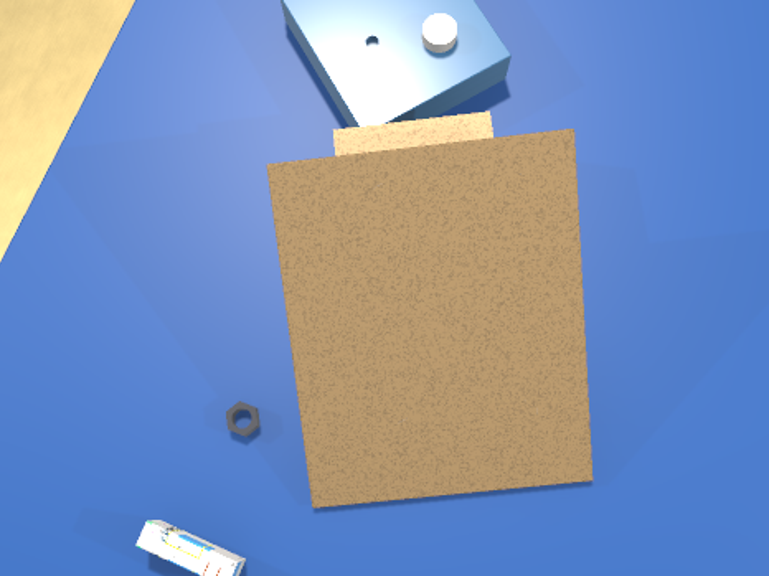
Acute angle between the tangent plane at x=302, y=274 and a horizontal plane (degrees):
26
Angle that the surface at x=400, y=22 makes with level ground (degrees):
0
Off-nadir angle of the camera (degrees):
14
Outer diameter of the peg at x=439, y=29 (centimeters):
2
